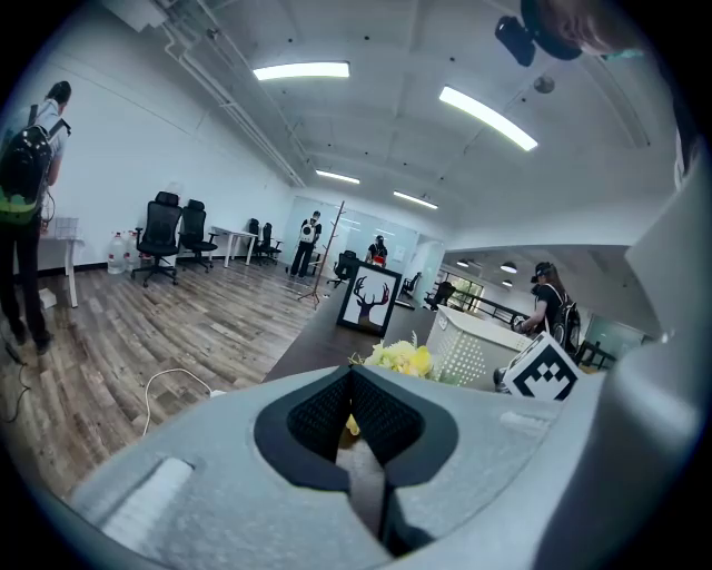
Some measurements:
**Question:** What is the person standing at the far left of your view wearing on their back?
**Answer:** A dark backpack

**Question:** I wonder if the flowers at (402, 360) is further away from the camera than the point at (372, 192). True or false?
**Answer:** False

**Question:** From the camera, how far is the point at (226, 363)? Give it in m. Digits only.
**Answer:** 0.99

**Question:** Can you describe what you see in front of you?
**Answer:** My gripper is over a dark table with yellow flowers, a framed deer-head picture, a pale perforated basket and a black-and-white marker, in a bright office with rolling chairs and several people wearing backpacks.

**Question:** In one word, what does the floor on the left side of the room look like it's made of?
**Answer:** Wood

